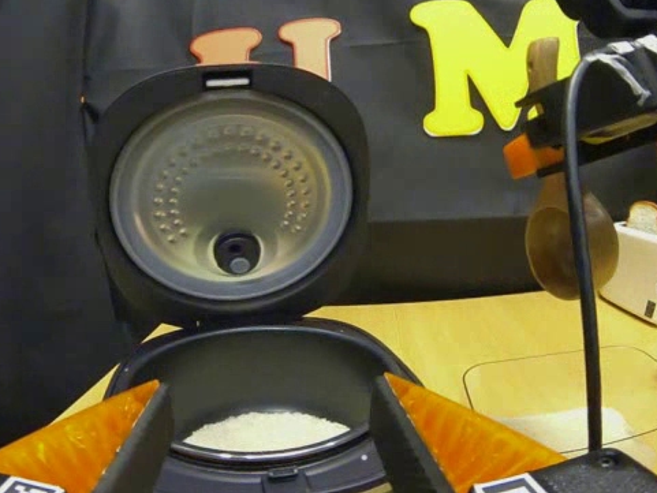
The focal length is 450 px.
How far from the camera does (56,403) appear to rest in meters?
0.759

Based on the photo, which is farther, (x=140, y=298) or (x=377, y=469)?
(x=140, y=298)

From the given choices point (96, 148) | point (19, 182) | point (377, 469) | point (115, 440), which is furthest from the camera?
point (19, 182)

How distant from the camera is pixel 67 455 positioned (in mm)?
85

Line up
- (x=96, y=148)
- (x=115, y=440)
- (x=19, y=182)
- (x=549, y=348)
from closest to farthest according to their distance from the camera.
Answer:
(x=115, y=440), (x=96, y=148), (x=549, y=348), (x=19, y=182)

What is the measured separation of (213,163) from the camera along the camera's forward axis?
30.3cm

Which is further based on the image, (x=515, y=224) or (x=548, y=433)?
(x=515, y=224)

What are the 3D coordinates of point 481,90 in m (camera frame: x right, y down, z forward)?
(0.281, -0.306, 0.695)

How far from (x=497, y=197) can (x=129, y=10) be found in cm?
88.9

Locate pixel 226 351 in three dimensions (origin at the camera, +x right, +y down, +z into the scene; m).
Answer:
(-0.082, 0.100, 0.342)

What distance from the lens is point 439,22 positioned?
0.674m

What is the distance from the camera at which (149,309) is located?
1.085 feet

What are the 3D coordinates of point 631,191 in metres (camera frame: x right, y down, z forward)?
(0.589, -0.099, 0.683)

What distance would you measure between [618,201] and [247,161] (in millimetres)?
728

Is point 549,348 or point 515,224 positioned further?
point 515,224

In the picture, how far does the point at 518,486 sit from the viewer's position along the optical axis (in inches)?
2.81

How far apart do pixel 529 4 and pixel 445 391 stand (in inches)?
29.18

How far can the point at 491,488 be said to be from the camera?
7.3 centimetres

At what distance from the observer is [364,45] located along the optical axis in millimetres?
717

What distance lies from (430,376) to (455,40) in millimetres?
631

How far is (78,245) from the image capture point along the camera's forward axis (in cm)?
80.9

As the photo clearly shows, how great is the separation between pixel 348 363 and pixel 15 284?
724mm

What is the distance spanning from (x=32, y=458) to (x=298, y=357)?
11.06 inches
